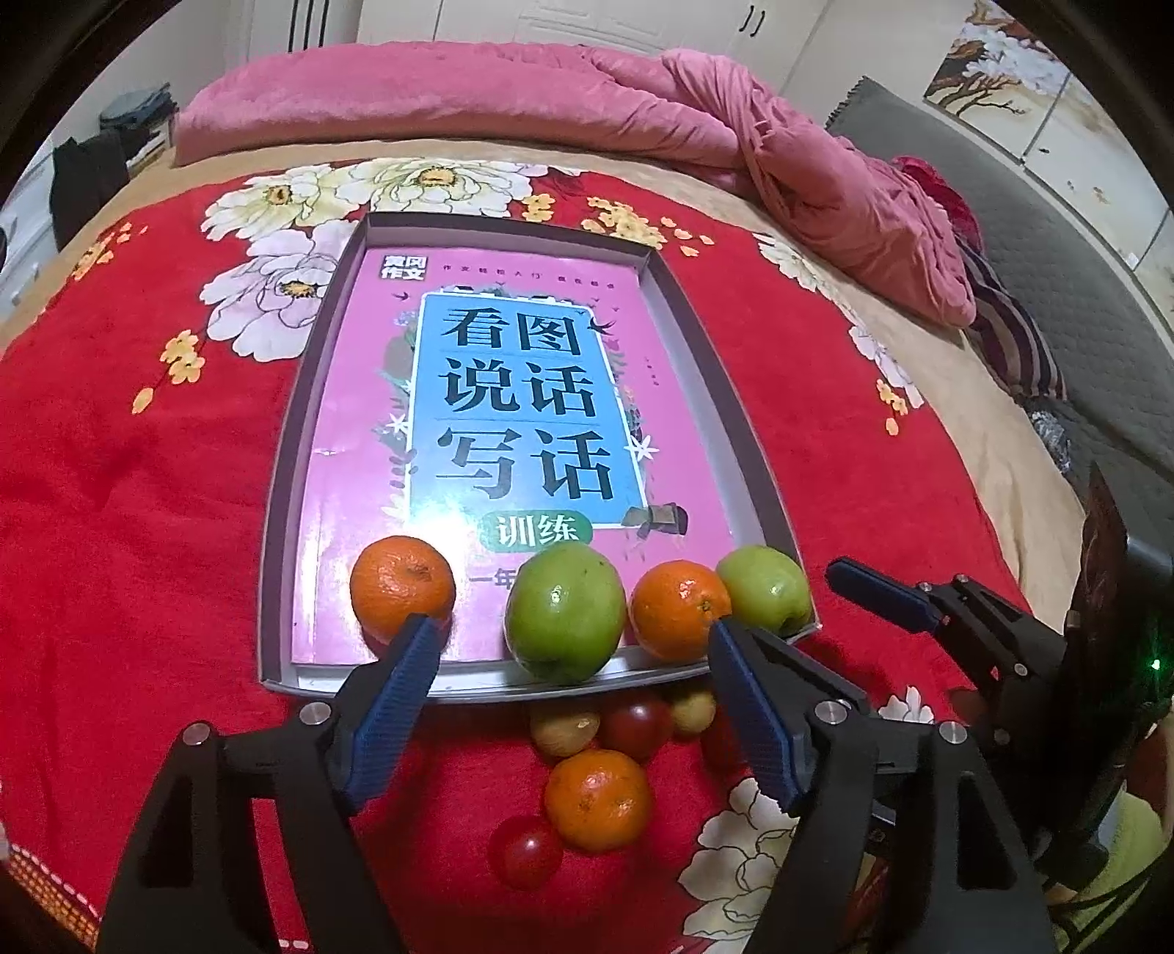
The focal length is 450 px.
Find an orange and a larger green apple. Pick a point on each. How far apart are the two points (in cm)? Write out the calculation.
Orange: at (596, 800), depth ≈ 13.6 cm
Larger green apple: at (564, 610), depth ≈ 14.7 cm
Offset across the image ≈ 7.1 cm
Depth offset = 14.7 − 13.6 = 1.1 cm
Distance = √(offset across the image² + depth offset²) = √(7.1² + 1.1²) = 7.2 cm
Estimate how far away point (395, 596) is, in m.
0.139
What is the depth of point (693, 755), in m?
0.175
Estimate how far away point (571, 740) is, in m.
0.151
